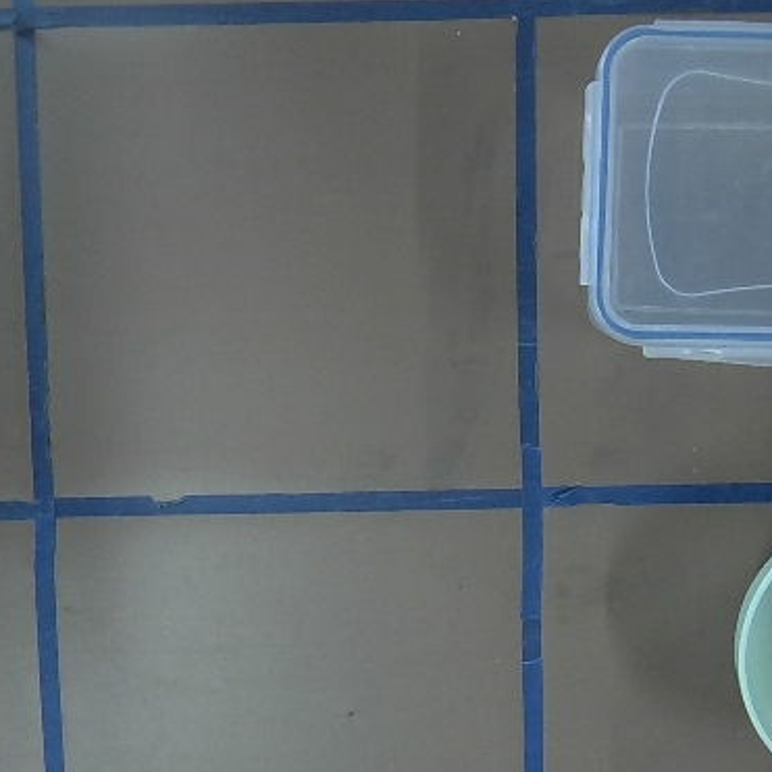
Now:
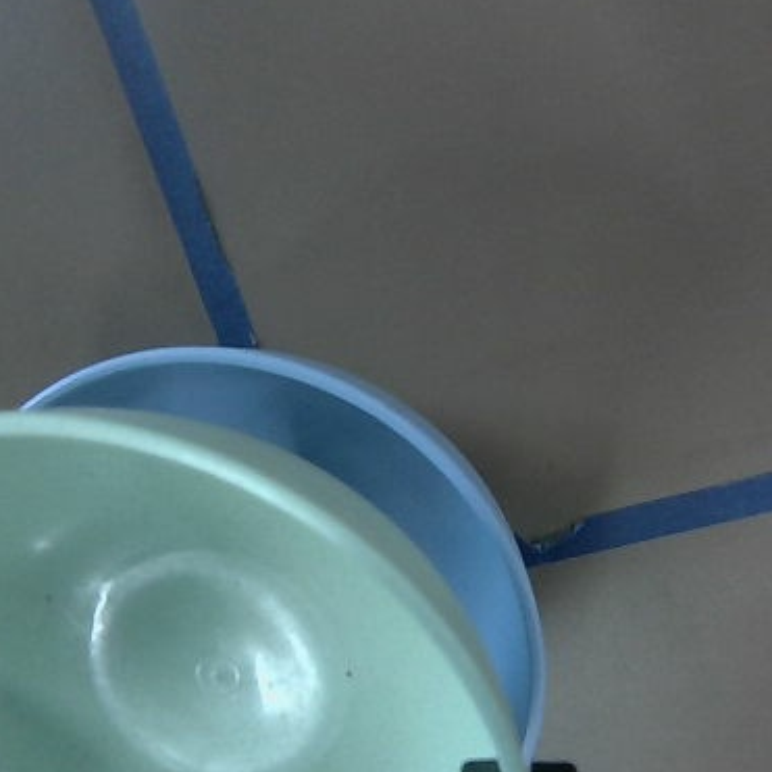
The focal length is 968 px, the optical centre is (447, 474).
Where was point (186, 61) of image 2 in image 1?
[57, 227]
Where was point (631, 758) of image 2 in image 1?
[179, 634]
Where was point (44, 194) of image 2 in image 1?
out of view
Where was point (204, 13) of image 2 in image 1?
[73, 211]
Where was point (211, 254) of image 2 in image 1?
[38, 317]
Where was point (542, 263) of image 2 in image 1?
[197, 368]
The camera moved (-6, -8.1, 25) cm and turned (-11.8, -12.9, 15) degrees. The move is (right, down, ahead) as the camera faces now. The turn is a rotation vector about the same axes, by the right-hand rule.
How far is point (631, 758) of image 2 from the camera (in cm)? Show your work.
Same point in image 1: (179, 634)
Lens distortion: small
Corrected for the turn = (179, 634) rotated by (11.8, 12.9, -15) degrees = (427, 466)
Parallax in y = 466 − 758 = -292 px
Pixels from centre = 466 − 474 = -8 px
Depth = (focal length × move down − pixels from centre × move ahead) ÷ parallax = (968 × (-8.1) − (-8) × 25) ÷ (-292) = (-7840.8 − (-200)) ÷ (-292) = -7640.8 ÷ (-292) = 26.2 cm
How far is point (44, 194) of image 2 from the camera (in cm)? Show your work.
Same point in image 1: out of view, so can't triangulate
Depth ≈ 24.2 cm
